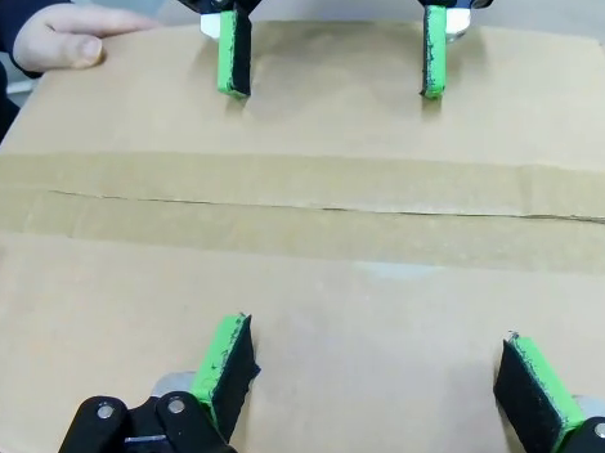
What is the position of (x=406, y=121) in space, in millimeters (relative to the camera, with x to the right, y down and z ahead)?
(45, -46, 196)

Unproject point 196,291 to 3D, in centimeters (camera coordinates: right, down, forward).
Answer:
(-3.9, 2.4, 16.9)

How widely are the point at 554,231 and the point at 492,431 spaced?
79mm

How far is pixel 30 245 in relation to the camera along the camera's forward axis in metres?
0.192

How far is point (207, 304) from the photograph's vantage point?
0.543 ft

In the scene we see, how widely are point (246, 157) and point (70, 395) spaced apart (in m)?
0.120

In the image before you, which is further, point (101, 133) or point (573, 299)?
point (101, 133)

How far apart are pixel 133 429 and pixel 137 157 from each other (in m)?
0.138

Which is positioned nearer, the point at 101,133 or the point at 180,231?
the point at 180,231

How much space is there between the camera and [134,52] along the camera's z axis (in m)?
0.255

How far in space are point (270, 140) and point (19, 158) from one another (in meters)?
0.144

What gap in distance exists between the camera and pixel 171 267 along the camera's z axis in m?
0.175

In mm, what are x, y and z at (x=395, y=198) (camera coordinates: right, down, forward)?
(36, -11, 178)

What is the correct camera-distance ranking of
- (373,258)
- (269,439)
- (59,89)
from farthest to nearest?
(59,89)
(373,258)
(269,439)

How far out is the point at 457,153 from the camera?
18.5cm

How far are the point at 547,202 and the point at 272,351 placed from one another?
119mm

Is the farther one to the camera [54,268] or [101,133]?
[101,133]

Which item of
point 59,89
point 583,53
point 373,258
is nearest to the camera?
point 373,258

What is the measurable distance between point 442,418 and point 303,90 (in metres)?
0.154

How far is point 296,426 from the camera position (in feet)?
0.458

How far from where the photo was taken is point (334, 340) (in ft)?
0.504

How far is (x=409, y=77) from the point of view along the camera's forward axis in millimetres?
209

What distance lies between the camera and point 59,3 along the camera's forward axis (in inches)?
11.20
